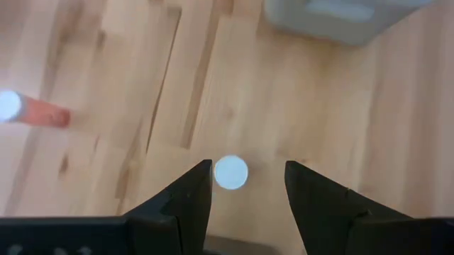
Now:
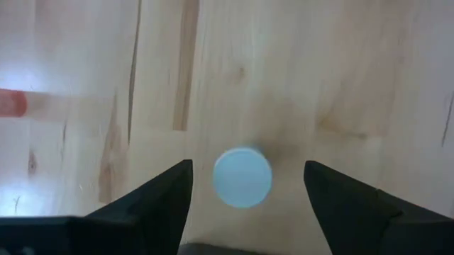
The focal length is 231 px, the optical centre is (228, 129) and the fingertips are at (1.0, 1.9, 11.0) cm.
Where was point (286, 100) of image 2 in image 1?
[259, 133]
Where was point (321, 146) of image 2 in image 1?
[279, 165]
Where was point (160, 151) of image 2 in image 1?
[169, 162]
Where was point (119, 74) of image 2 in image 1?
[146, 105]
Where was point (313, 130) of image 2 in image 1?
[274, 154]
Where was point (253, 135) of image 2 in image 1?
[236, 154]
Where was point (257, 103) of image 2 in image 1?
[239, 134]
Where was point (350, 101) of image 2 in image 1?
[297, 138]
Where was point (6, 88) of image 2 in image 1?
[56, 104]
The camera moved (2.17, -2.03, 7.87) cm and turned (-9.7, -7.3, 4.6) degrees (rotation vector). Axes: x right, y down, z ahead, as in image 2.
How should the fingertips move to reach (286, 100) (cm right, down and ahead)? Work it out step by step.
Match in image 1: (259, 133)
Lens distortion: small, but the parallax is too slight for a reliable depth
Estimated depth ≈ 15.7 cm
Right of the camera = (x - centre x) × depth / focal length = (286 - 228) × 15.7 / 231 = 3.9 cm
Down from the camera = (y - centre y) × depth / focal length = (100 - 129) × 15.7 / 231 = -2.0 cm
Offset = (right, down, depth) - fingertips = (3.9, -2.0, 15.7) - (1.0, 1.9, 11.0) = (2.9, -3.9, 4.7) cm
Between the fingers? no
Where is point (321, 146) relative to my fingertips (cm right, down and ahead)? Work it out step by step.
Match in image 1: (279, 165)
Lens distortion: small
Corrected for the turn = (279, 165) rotated by (9.7, 7.3, -4.6) degrees = (311, 121)
Disparity in y = 121 - 146 = -25 px
Pixels from centre = 121 - 129 = -8 px
Depth = (focal length × move down - pixels from centre × move ahead) / disparity = (231 × (-2.03) - (-8) × 7.87) / (-25) = (-468.93 - (-62.96)) / (-25) = -405.97 / (-25) = 16.2 cm
Right of the camera = (x - centre x) × depth / focal length = (321 - 228) × 16.2 / 231 = 6.5 cm
Down from the camera = (y - centre y) × depth / focal length = (146 - 129) × 16.2 / 231 = 1.2 cm
Offset = (right, down, depth) - fingertips = (6.5, 1.2, 16.2) - (1.0, 1.9, 11.0) = (5.5, -0.7, 5.2) cm
Between the fingers? no
